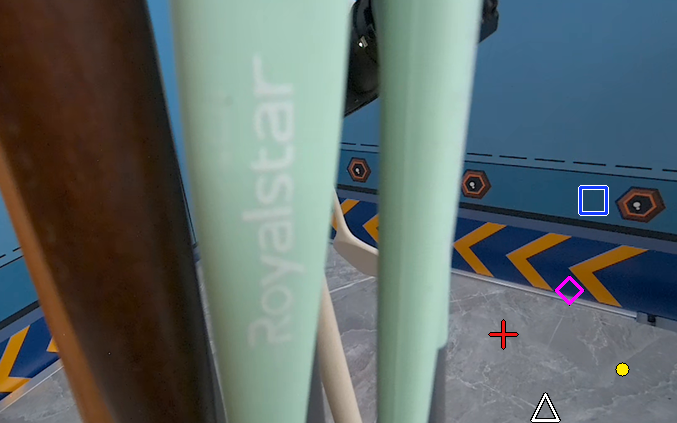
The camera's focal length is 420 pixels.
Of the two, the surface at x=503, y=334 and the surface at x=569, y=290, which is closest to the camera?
the surface at x=503, y=334
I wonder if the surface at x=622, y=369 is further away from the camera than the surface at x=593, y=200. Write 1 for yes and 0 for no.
0
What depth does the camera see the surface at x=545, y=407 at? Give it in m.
0.457 metres
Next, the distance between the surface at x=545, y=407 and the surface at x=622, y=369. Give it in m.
0.110 metres
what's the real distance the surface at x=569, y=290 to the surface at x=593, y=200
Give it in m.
0.133 metres
